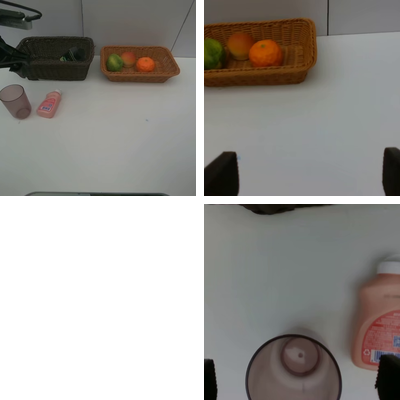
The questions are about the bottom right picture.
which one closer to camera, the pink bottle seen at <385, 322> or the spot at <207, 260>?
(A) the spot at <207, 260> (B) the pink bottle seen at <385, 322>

(B) the pink bottle seen at <385, 322>

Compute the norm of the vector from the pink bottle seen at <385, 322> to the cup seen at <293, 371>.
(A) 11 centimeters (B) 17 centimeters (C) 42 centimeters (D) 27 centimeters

(A) 11 centimeters

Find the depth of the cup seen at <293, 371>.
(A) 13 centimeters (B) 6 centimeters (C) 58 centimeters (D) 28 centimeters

(D) 28 centimeters

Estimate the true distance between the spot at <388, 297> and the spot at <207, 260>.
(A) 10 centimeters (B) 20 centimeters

(B) 20 centimeters

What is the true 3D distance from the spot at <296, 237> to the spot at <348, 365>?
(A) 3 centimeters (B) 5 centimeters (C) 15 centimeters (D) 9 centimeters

(C) 15 centimeters

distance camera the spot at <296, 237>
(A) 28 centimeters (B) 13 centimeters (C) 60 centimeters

(A) 28 centimeters

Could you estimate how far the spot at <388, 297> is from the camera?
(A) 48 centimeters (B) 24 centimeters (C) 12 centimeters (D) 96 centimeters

(B) 24 centimeters

